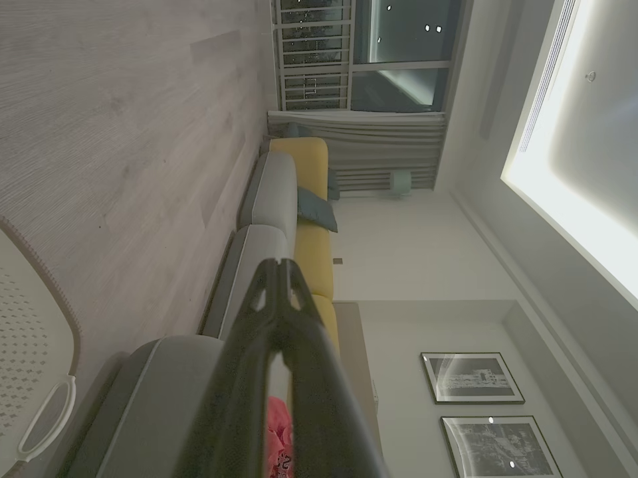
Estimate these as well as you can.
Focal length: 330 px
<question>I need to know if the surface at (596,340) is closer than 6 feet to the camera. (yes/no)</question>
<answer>No</answer>
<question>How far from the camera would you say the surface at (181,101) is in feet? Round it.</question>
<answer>4 feet</answer>
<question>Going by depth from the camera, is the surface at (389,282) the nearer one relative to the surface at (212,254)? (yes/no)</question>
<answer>No</answer>
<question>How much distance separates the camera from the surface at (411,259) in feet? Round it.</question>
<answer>11 feet</answer>
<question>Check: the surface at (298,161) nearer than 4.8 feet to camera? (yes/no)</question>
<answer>No</answer>
